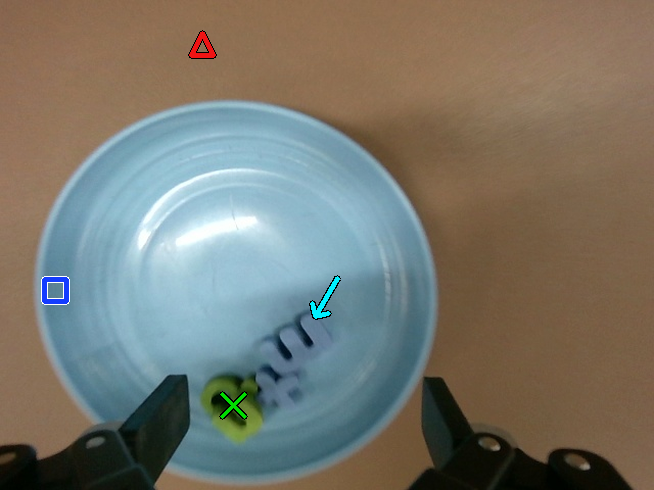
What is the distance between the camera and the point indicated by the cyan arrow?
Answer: It's 22.0 cm away.
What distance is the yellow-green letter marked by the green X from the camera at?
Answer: Roughly 21.5 cm.
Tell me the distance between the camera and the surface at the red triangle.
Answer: About 19.8 cm.
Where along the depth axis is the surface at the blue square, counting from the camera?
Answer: 19.9 cm or so.
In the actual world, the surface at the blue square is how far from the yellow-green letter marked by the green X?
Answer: Around 10.9 cm.
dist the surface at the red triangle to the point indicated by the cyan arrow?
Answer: Around 15.3 cm.
